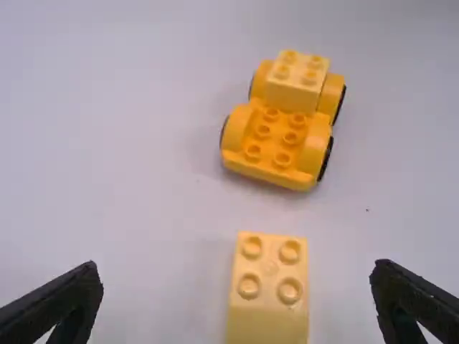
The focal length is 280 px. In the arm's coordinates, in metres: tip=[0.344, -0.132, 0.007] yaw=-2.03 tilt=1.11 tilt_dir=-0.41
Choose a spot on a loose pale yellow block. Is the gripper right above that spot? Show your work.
Loose pale yellow block: pixel (269, 315)
Going straight down, the gripper lands at: (241, 292)
Error right in the image ≈ 0.010 m
Error up in the image ≈ -0.009 m
Image right, in the arm's axes = (cos(yaw), sin(yaw)) = (cos(-2.03), sin(-2.03)) = (-0.443, -0.896)
Image up, in the arm's axes = (-sin(yaw), cos(yaw)) = (0.896, -0.443)
Move = error right * image right + error up * image up = 0.010 * (-0.443, -0.896) + (-0.009) * (0.896, -0.443) = (-0.012, -0.005) m
Target = tip + move = (0.344, -0.132) + (-0.012, -0.005) = (0.332, -0.137) m
Distance to move = sqrt((-0.012)^2 + (-0.005)^2) = 0.013 m
Lined up (within 0.02 m)? 0.013 < 0.02, so yes
